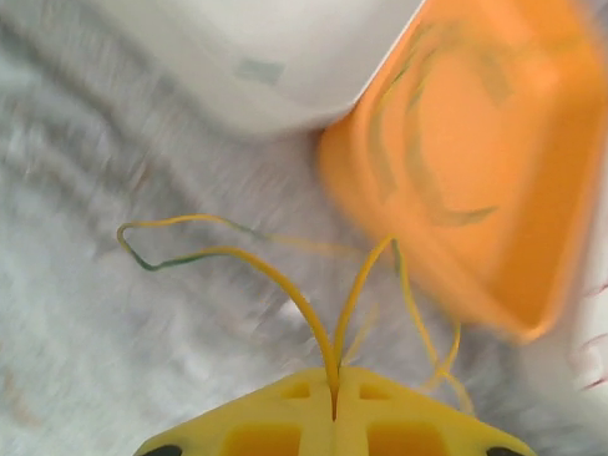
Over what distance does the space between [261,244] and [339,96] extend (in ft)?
0.363

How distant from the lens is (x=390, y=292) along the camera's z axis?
1.288 feet

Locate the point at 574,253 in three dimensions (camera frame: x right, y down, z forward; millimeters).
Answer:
(238, 22, 417)

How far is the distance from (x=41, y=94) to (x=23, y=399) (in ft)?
0.523

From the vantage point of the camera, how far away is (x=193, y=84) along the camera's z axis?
0.286 meters

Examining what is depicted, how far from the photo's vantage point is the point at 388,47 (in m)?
0.315

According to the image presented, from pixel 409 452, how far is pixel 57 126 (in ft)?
0.870

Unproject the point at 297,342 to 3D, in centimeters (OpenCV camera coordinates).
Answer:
(-0.4, 7.9, 34.1)

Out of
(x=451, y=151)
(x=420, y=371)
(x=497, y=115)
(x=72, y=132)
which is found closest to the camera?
(x=72, y=132)

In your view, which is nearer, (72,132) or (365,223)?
(72,132)

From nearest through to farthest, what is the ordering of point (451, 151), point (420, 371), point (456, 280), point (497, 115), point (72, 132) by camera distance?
point (72, 132) → point (456, 280) → point (420, 371) → point (451, 151) → point (497, 115)

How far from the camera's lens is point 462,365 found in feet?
1.413

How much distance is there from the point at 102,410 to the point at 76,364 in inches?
1.15

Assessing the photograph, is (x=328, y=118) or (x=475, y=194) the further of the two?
(x=475, y=194)

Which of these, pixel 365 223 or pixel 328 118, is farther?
pixel 365 223

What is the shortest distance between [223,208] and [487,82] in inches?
12.72

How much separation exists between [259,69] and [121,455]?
253mm

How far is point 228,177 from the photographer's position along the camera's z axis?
1.067ft

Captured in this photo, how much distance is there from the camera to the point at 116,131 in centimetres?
28.8

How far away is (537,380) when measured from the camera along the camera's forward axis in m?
0.439

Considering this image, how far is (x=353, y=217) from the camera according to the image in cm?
35.7

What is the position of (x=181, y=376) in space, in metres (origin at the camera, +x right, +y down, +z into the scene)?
(-0.072, 0.088, 0.295)

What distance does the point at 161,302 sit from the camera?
0.961 feet
